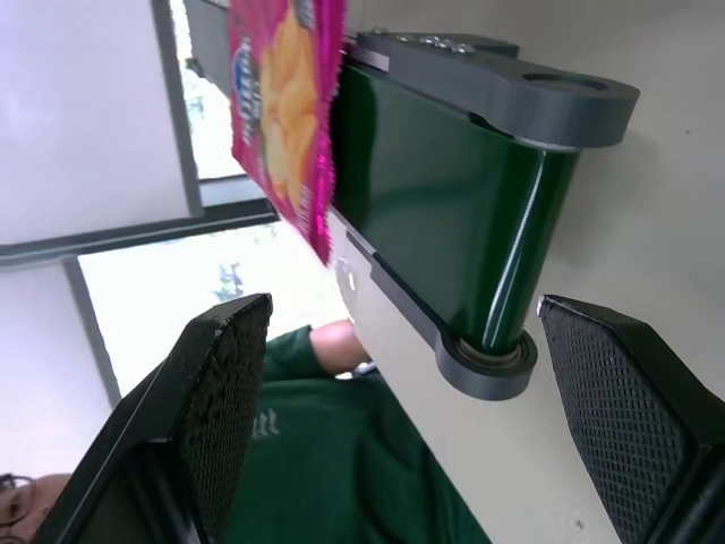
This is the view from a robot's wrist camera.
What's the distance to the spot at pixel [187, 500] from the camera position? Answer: 6.1 cm
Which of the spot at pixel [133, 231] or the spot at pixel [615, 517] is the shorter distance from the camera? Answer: The spot at pixel [615, 517]
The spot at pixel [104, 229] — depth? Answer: 93.6 cm
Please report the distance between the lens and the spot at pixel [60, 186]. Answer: 87.7 cm
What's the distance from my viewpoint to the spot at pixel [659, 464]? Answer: 6.3 cm
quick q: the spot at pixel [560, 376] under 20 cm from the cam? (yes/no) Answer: Yes
